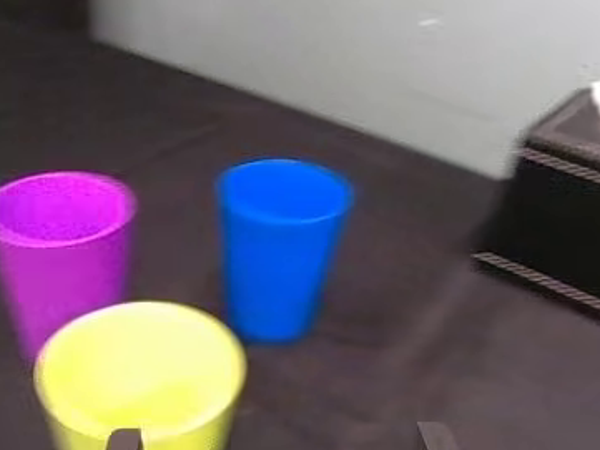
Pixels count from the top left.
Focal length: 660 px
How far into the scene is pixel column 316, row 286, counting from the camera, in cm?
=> 33.9cm
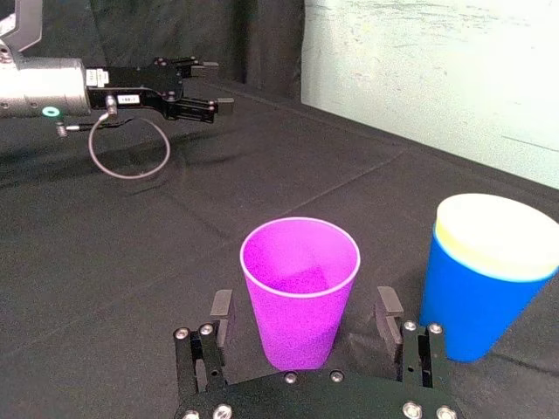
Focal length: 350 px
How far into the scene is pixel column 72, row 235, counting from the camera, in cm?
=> 32.7cm
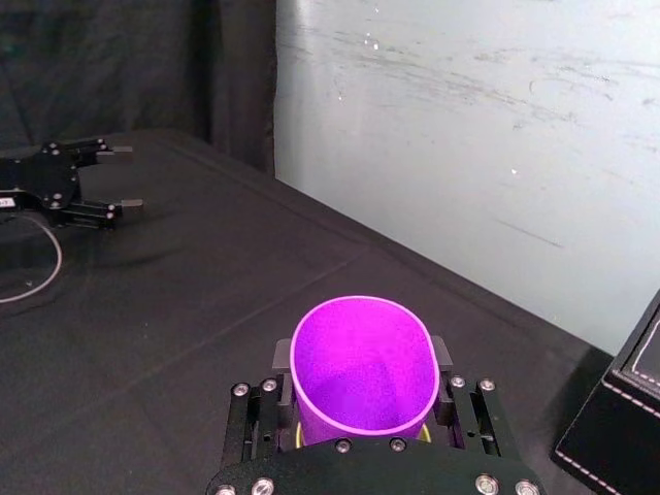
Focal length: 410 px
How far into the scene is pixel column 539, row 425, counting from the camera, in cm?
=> 30.8cm
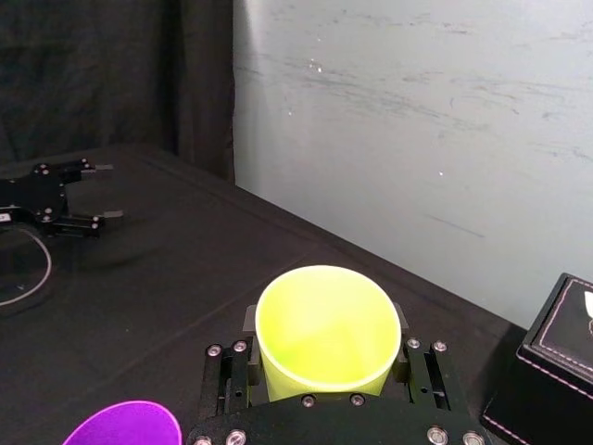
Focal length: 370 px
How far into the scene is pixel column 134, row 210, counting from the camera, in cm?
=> 57.7cm
